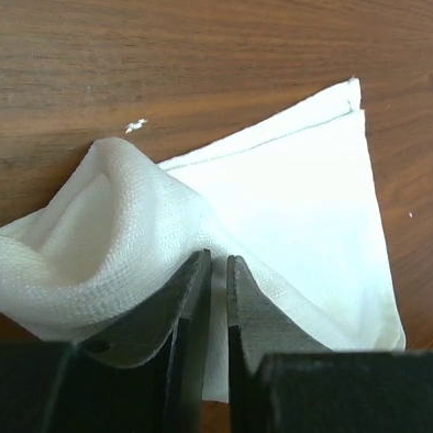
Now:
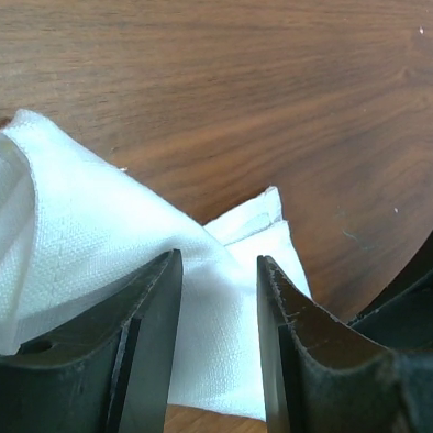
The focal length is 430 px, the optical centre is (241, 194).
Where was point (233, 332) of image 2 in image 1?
hidden
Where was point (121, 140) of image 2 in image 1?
[144, 89]
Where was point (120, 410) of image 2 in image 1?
on the gripper
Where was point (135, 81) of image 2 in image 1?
[165, 31]
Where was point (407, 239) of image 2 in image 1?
[419, 246]
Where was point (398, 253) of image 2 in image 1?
[409, 259]
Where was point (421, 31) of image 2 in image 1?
out of view
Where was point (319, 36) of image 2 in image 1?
[350, 22]
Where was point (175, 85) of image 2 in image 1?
[204, 42]
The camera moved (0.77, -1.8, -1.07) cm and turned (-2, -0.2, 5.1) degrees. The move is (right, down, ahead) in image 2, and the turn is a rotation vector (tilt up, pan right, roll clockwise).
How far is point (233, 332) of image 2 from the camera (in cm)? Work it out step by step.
Same point in image 1: hidden, so can't triangulate
Estimated depth: about 16.3 cm
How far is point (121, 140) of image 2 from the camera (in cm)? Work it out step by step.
Same point in image 1: (144, 89)
Lens distortion: small
Without the rotation = (144, 89) rotated by (2, 0.2, -5.1) degrees = (135, 82)
Disparity in y = 82 - 140 = -58 px
Pixels from centre = 82 - 194 = -112 px
Depth = (focal length * move down - pixels from centre * move ahead) / disparity = (430 * (-1.8) - (-112) * (-1.07)) / (-58) = (-774 - 119.84) / (-58) = -893.84 / (-58) = 15.4 cm
